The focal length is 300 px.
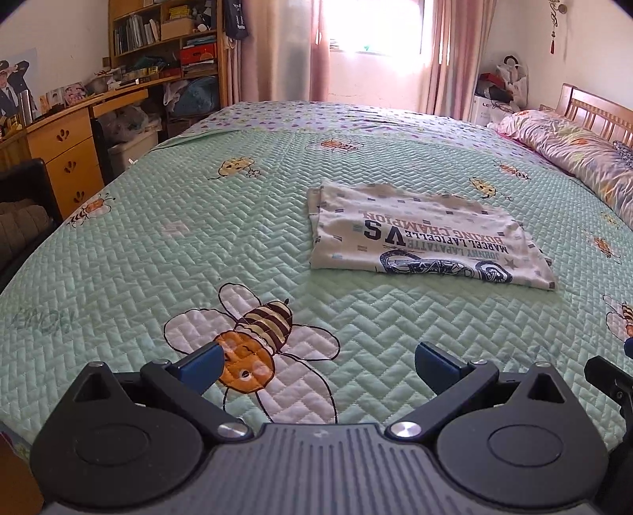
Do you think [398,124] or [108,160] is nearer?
[398,124]

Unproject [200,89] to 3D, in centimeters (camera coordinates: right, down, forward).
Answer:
(-87.3, -134.6, 172.1)

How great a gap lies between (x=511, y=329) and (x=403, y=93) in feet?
8.208

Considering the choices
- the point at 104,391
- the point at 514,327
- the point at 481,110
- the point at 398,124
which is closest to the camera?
the point at 104,391

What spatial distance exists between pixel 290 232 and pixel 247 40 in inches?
87.00

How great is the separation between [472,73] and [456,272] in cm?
246.1

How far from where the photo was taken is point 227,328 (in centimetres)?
27.2

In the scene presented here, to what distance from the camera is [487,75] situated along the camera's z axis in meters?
1.769

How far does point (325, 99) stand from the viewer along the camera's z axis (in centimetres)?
206.5

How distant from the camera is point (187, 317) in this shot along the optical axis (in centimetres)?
28.1

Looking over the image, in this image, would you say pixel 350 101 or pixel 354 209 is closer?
pixel 354 209

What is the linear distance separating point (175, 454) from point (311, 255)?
12.04 inches

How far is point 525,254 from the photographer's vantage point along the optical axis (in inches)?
15.10

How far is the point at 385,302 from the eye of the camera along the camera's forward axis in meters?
0.308

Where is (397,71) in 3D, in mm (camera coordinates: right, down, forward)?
(651, -1713, 2015)

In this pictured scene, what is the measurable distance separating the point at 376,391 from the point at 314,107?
54.97 inches

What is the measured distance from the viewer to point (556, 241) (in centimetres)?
45.1

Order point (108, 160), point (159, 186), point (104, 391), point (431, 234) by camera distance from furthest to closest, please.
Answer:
1. point (108, 160)
2. point (159, 186)
3. point (431, 234)
4. point (104, 391)

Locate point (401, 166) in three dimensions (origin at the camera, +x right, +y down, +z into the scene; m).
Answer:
(0.191, -0.255, 0.649)

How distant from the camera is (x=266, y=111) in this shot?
47.47 inches

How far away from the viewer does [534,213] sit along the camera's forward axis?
1.754 ft

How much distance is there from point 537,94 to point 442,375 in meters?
2.742

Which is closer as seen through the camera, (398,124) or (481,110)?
(398,124)
